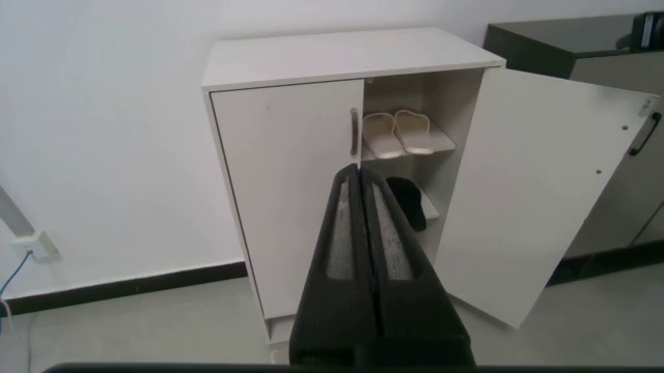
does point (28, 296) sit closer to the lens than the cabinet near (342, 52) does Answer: nope
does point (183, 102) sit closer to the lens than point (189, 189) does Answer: yep
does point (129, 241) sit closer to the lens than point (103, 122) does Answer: nope
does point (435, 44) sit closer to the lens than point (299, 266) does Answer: yep
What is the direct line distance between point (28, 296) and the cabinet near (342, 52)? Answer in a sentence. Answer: In the real scene, point (28, 296) and the cabinet near (342, 52) are separated by 50.7 inches, point to point.
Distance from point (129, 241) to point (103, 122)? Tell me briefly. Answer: The distance separating point (103, 122) and point (129, 241) is roughly 16.3 inches.
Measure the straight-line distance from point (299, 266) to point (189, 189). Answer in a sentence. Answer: In the real scene, point (299, 266) and point (189, 189) are separated by 16.7 inches, point to point.
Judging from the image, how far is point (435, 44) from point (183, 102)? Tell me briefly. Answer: From point (435, 44) to point (183, 102) it is 24.8 inches.
